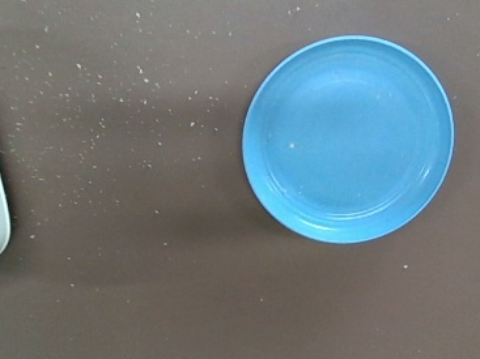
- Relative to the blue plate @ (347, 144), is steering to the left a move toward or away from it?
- away from
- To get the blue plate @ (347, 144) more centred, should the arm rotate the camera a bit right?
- yes
